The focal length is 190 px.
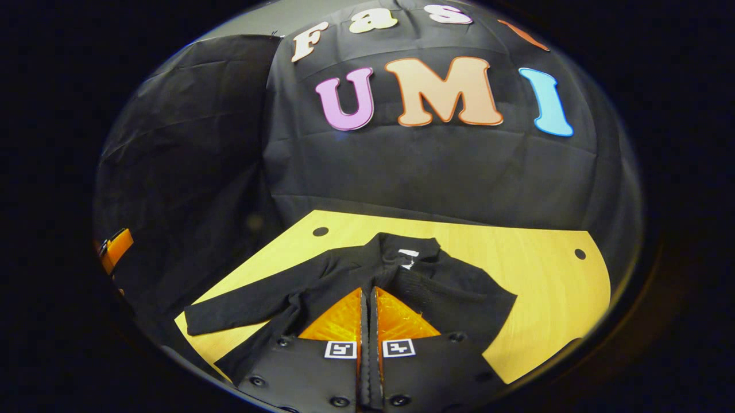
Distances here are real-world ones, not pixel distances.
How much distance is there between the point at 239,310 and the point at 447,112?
838mm

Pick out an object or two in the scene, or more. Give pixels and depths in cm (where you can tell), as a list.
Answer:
- white tag [409,253]: 44.0 cm
- yellow wooden table [545,281]
- black long-sleeved garment [448,281]: 33.3 cm

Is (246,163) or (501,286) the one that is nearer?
(501,286)

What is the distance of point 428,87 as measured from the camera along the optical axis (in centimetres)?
44.3

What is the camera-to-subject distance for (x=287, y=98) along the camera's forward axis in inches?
24.52

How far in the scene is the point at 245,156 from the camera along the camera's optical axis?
0.828m

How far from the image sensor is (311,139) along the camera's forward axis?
2.400ft

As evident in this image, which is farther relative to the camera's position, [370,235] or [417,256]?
[370,235]

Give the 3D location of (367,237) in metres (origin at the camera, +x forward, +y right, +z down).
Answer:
(0.543, 0.008, 0.043)

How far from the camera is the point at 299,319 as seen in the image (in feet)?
0.943

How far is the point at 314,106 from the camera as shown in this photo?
62.7cm

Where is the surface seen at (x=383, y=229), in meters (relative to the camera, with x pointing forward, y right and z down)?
(0.565, 0.058, 0.017)

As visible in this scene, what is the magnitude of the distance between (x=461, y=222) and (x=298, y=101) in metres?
0.878

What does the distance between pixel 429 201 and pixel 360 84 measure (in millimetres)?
578

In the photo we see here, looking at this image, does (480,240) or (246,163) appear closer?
(480,240)

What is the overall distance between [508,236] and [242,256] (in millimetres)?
1325

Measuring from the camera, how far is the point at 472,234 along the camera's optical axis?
18.00 inches

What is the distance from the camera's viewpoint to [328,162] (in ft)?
2.573
